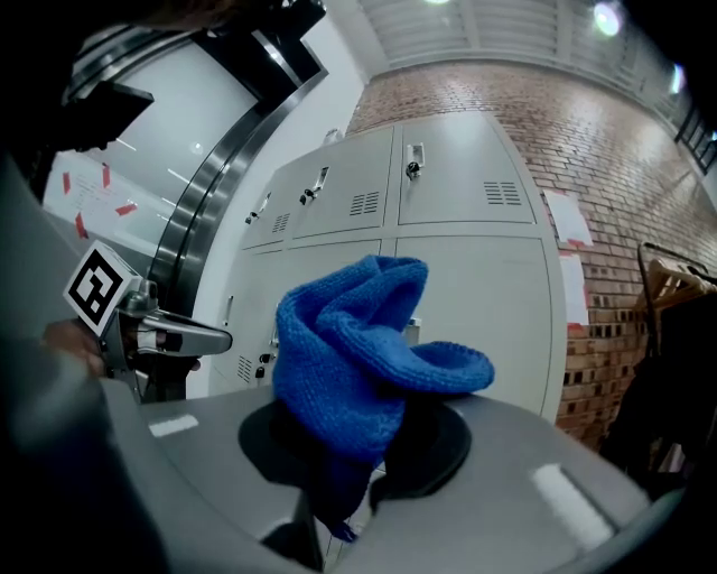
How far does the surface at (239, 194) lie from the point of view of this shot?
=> The surface at (239, 194) sits about 580 millimeters away.
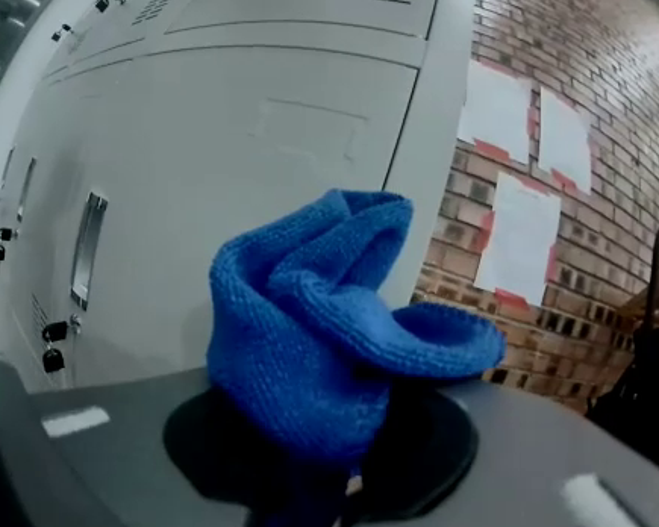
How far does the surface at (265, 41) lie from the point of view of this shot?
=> The surface at (265, 41) sits about 120 millimeters away.
